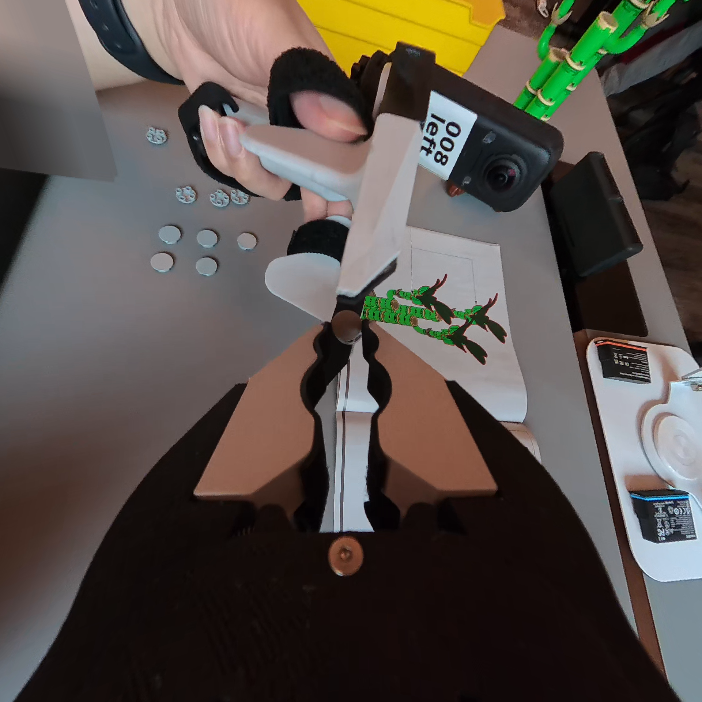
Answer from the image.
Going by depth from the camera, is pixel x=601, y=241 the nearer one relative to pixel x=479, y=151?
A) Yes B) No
B
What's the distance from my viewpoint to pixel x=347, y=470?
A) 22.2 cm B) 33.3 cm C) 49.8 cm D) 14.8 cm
A
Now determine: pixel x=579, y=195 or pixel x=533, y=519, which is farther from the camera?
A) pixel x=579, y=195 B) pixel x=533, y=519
A
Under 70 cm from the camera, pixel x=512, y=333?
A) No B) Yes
B
